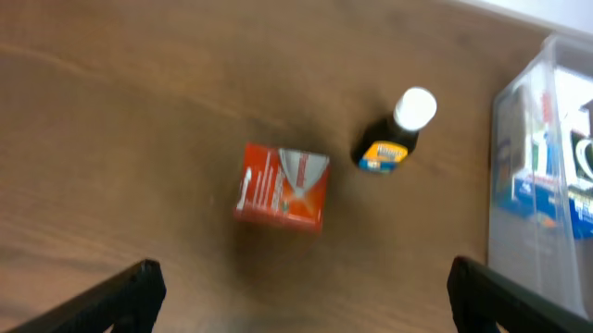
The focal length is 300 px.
1. In this photo, with respect to the box at (284, 174), does the white cap at (414, 111) appear left or right?
1: left
2: right
2
2. Regarding the picture, is the box at (284, 174) down or up from the white cap at (414, 111)?
1: down
2: up
1
3. would the gripper's fingertips end up beyond the box at (284, 174) after going 30 centimeters forward?
1: No
2: Yes
2
4. Will the fingertips go beyond the white cap at (414, 111) if the gripper is pushed forward 36 centimeters?
1: Yes
2: No
1
